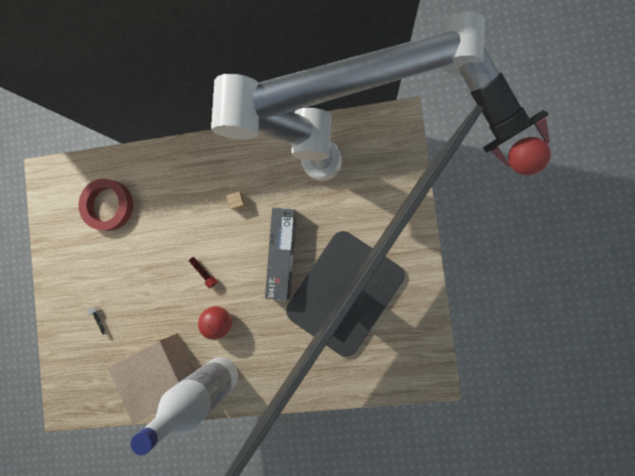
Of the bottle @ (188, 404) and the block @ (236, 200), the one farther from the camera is the block.
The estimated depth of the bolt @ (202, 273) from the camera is 815 millimeters.
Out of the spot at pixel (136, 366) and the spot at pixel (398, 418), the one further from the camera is the spot at pixel (398, 418).
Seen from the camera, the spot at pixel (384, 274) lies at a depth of 782 millimeters.
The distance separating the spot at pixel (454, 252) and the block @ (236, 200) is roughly 1007 millimeters.
